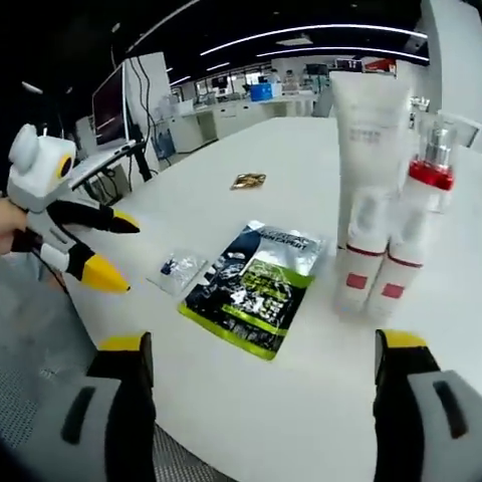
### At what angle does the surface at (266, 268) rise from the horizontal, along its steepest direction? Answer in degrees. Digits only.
1

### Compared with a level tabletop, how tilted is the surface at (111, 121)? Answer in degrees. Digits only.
79

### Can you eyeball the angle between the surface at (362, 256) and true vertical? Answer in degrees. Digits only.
3

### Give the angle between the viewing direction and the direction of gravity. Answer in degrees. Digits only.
51

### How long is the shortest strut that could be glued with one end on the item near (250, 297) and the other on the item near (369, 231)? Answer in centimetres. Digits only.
3.3

